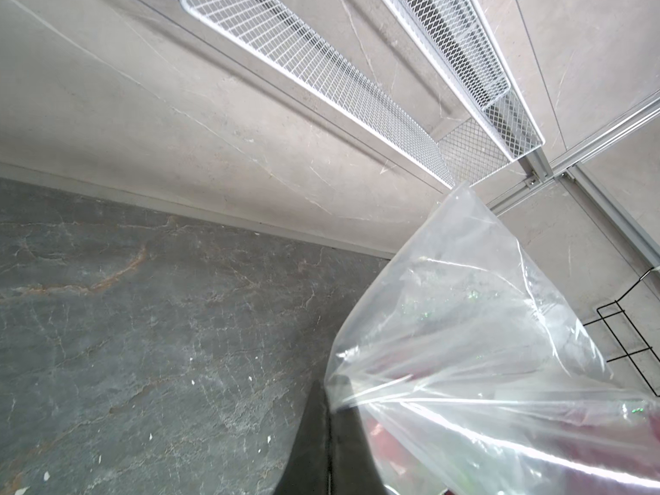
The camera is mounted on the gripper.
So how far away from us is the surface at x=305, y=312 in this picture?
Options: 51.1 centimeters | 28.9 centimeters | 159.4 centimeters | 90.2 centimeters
51.1 centimeters
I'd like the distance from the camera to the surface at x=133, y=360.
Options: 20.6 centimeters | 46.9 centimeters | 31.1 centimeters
31.1 centimeters
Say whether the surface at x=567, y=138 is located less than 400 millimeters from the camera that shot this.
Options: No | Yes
No
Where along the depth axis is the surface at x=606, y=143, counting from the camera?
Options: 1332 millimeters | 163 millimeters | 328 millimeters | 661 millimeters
661 millimeters
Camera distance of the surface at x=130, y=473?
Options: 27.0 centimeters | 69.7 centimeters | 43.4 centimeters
27.0 centimeters
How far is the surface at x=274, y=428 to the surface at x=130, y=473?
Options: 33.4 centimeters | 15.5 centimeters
15.5 centimeters
